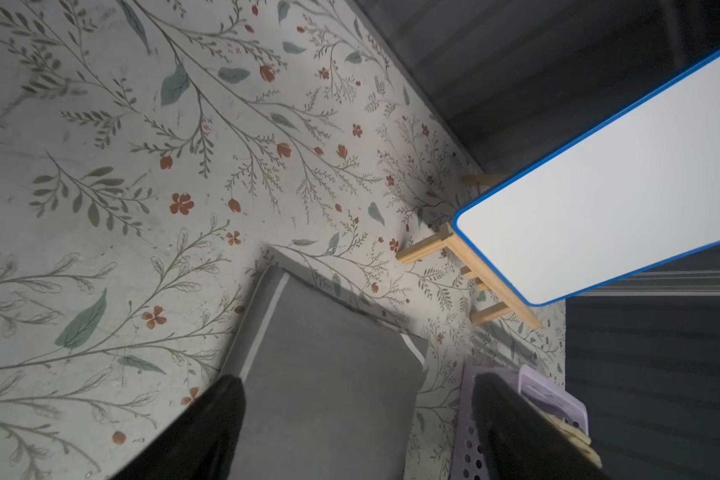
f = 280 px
### Would the gripper have to move left or right to meet the lilac basket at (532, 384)?
A: right
B: left
A: right

### How far must the jaws travel forward to reach the level of the lilac basket?
A: 18.9 centimeters
B: 41.0 centimeters
A: 18.9 centimeters

